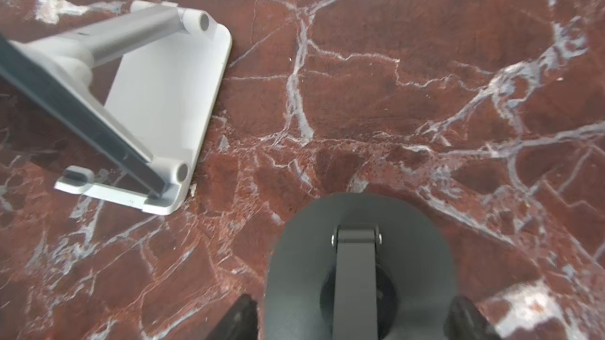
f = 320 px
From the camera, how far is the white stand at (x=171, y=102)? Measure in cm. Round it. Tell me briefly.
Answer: Around 19 cm.
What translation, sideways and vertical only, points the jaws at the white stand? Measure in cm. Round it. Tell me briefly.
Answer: Move 10 cm to the left and 2 cm up.
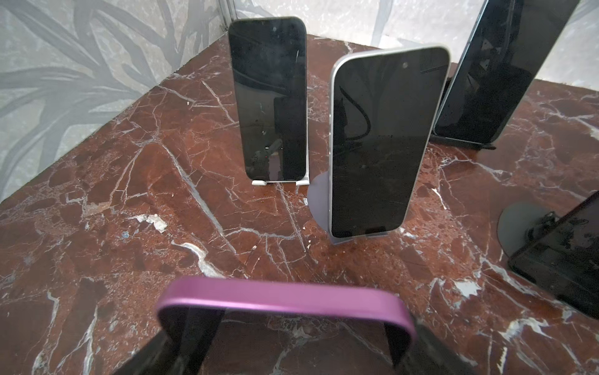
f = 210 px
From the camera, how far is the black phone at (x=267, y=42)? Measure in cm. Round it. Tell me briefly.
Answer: Around 19 cm.
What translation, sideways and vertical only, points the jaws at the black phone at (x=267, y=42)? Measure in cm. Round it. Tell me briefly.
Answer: Move 2 cm to the left and 11 cm up.
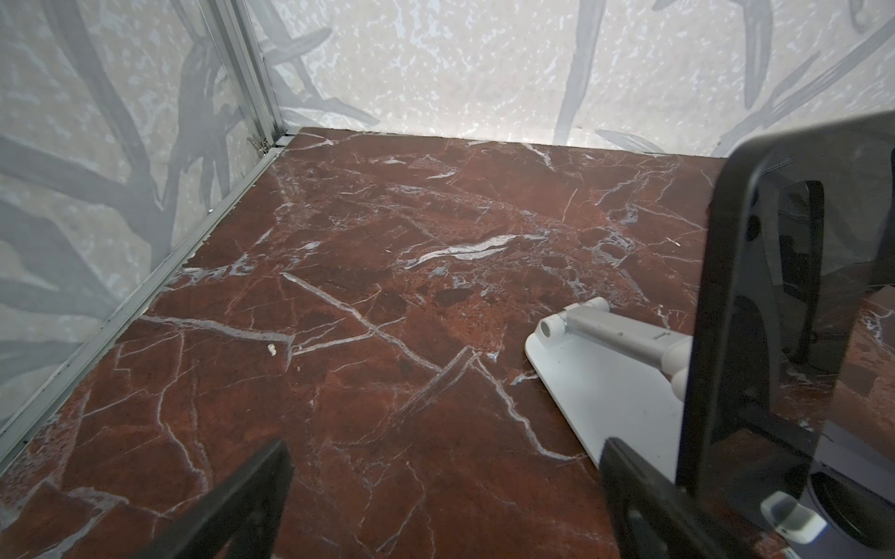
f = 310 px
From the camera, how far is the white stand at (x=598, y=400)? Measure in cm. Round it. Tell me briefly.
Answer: Around 17 cm.
